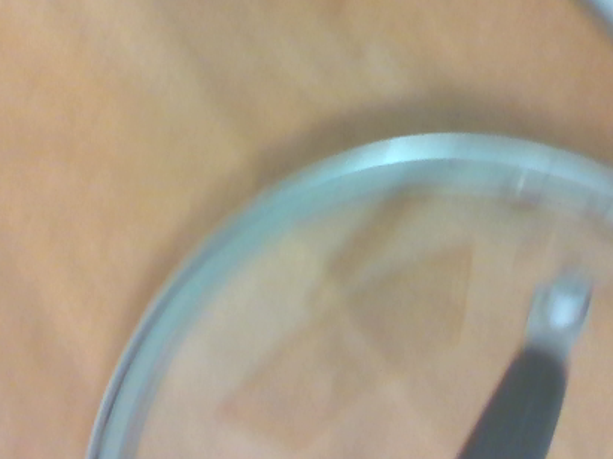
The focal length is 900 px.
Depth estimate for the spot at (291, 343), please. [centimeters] 24.2 centimeters.
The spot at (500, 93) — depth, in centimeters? 25.2 centimeters.
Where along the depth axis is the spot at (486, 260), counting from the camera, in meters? 0.242 meters.
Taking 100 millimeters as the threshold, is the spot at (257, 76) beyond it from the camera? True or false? True.
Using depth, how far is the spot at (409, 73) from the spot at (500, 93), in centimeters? 2.6 centimeters.
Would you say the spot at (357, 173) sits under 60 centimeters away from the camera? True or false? True.
